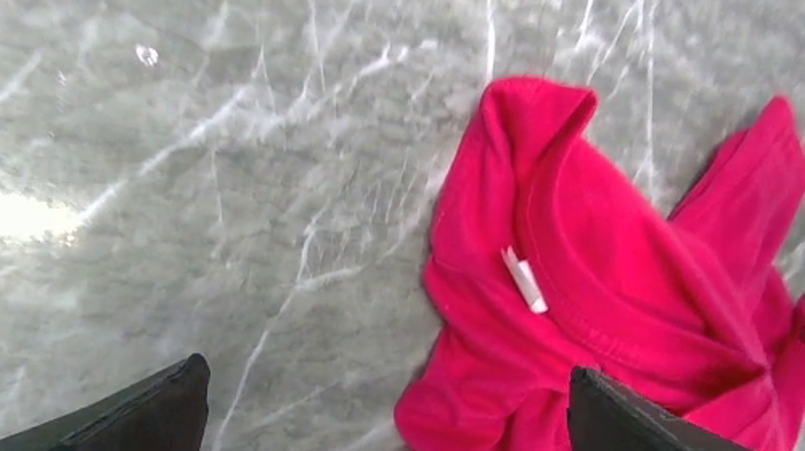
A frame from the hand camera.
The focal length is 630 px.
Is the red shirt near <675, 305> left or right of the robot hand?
right
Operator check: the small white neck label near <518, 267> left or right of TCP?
right
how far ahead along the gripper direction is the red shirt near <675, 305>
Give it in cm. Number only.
10.2
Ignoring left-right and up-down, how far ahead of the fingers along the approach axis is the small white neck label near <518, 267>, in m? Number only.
0.100
